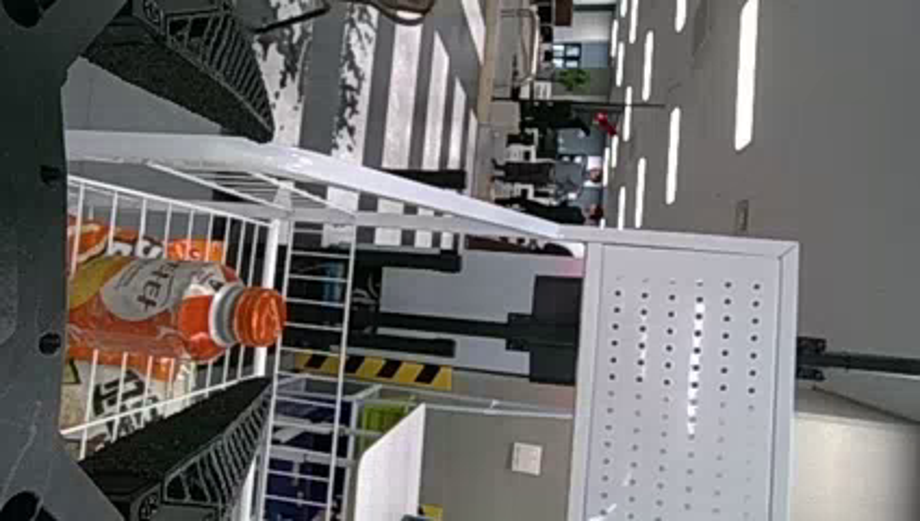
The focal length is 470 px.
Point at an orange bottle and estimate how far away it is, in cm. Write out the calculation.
Location: (168, 309)
Opposite edges: (174, 360), (179, 262)
Size in pixels = √((179 − 174)² + (360 − 262)²) = 98 px
Real size ≈ 6.2 cm
Depth = focal length × real size / size in pixels = 470 × 6.2 / 98 = 29.7 cm
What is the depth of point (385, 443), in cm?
131.4
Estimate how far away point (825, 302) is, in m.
2.548
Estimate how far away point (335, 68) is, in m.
2.657
